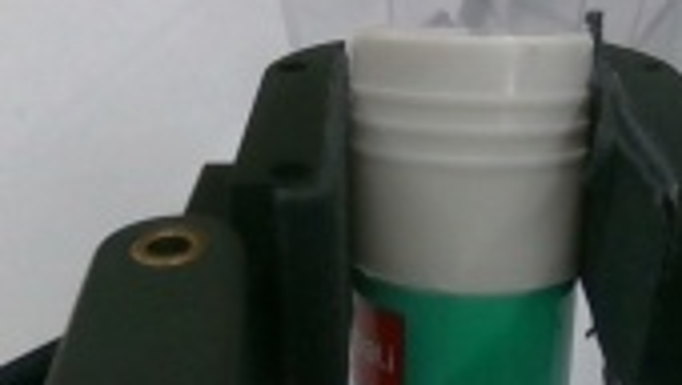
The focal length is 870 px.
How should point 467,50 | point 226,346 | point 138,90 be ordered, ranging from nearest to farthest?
point 226,346, point 467,50, point 138,90

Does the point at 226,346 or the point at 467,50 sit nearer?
the point at 226,346

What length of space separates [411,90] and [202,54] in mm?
199

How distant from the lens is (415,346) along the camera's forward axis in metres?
0.101

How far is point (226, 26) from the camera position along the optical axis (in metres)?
0.294

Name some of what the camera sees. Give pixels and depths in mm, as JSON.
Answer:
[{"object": "white ribbed cap", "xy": [467, 94], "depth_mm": 97}, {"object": "glue stick", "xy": [459, 382], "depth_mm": 101}]

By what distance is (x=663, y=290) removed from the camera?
81 millimetres

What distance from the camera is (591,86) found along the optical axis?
0.102m

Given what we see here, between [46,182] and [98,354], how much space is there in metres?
0.209

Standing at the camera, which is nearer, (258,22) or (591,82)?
(591,82)

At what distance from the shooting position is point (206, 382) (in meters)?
0.064

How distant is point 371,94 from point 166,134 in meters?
0.177

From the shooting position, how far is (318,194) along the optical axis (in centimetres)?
8.1

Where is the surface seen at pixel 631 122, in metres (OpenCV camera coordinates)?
(0.031, -0.007, 0.090)

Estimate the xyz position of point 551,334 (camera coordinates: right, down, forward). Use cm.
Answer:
(2.5, 1.7, 10.2)

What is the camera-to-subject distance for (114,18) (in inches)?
11.81

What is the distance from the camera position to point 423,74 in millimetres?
98
